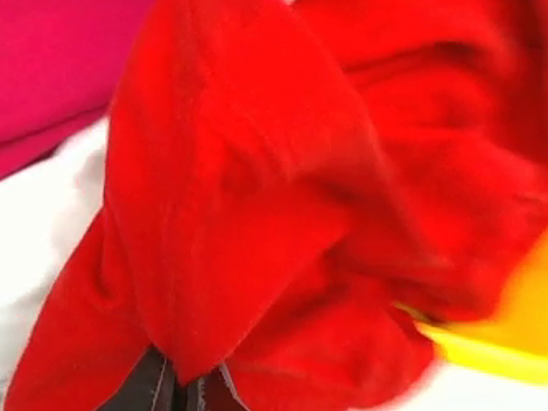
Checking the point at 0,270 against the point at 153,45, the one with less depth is the point at 153,45.
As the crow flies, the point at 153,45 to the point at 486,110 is 4.6 inches.
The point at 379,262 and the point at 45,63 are 4.8 inches apart.
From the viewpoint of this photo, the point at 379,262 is 7.5 inches away.
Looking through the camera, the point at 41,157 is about 8.0 inches away.
